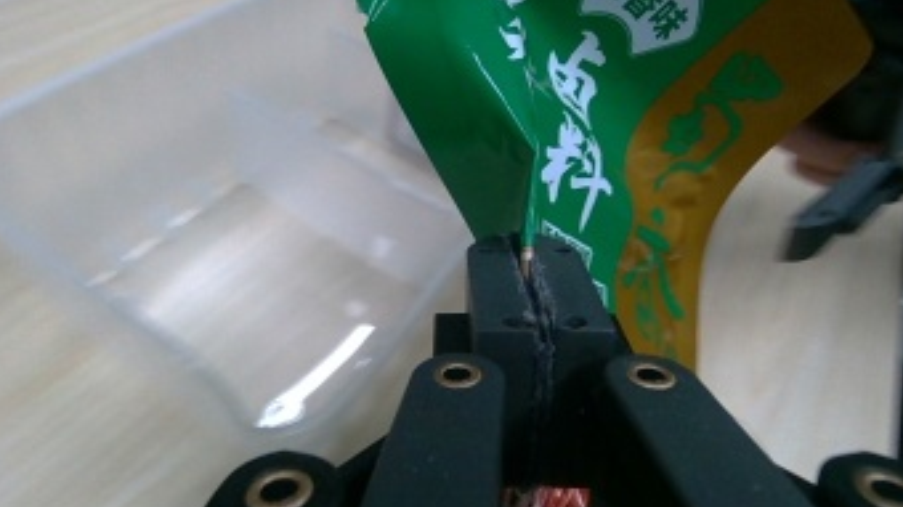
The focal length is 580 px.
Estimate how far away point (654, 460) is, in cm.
5.8
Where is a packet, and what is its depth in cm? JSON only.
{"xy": [606, 57], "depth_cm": 14.5}
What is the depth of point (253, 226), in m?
0.291
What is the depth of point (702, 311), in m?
0.313
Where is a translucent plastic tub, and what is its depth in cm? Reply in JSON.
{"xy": [208, 179], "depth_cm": 29.5}
